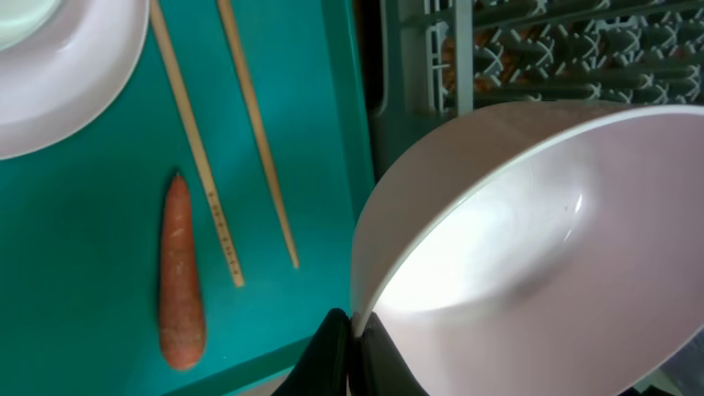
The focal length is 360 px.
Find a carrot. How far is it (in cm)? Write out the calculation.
Location: (182, 319)
Endpoints: (182, 177), (182, 369)
Span in pixels = 369 - 177 = 192 px
Physical span ≈ 12.7 cm
Depth = focal length × physical span / span in pixels = 360 × 12.7 / 192 = 23.8 cm
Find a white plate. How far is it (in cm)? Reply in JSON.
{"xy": [67, 69], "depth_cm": 19.0}
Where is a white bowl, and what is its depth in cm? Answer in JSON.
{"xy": [529, 251], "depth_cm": 14.2}
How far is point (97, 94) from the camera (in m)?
0.190
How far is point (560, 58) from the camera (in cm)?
31.0
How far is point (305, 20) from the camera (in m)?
0.232
